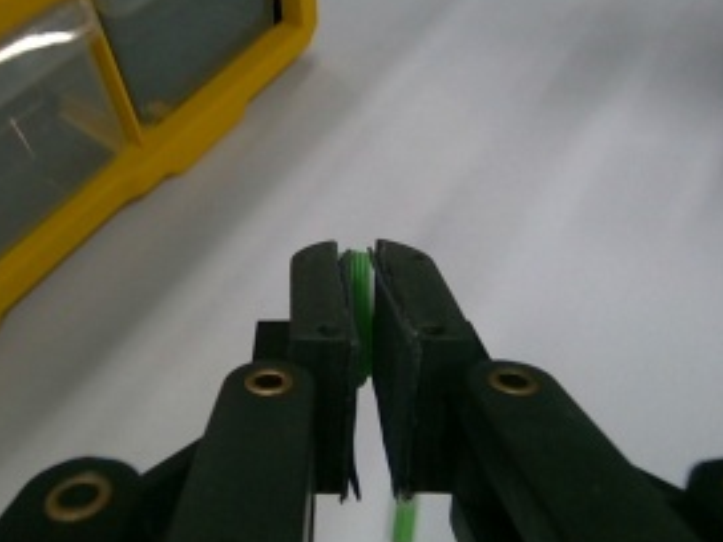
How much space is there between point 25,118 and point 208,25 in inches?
4.22

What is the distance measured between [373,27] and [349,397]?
1.096 feet

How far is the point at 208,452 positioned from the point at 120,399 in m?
0.186

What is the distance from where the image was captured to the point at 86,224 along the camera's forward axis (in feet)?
0.831

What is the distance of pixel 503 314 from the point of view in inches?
9.99

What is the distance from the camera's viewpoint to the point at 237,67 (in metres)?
0.302

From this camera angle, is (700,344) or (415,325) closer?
(415,325)

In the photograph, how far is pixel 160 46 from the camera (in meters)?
0.256

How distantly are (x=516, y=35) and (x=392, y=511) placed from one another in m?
0.290

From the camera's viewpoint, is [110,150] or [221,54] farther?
[221,54]

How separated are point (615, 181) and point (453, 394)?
25.2cm

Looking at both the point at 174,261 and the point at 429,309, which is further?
the point at 174,261

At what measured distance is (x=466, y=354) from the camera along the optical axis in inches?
3.17

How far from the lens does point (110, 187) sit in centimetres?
25.5

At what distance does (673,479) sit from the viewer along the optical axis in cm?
21.8

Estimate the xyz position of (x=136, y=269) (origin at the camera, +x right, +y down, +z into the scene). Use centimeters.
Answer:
(-10.4, -0.1, 25.8)

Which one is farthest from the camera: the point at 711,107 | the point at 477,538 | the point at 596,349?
the point at 711,107

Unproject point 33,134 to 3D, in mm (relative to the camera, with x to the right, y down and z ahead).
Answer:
(-132, -55, 218)

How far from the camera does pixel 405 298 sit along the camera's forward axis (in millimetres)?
89

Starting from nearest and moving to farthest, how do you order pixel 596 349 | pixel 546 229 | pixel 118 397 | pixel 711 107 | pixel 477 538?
pixel 477 538, pixel 118 397, pixel 596 349, pixel 546 229, pixel 711 107

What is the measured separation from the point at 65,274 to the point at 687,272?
279 millimetres

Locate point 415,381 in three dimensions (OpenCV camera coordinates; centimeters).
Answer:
(0.7, 1.5, 8.0)

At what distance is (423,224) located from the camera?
0.279m
